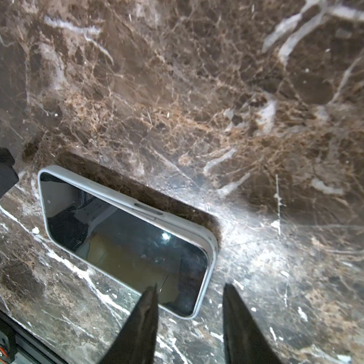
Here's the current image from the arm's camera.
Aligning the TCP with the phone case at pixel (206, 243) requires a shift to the right.
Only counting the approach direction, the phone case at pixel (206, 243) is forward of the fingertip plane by 34 millimetres.
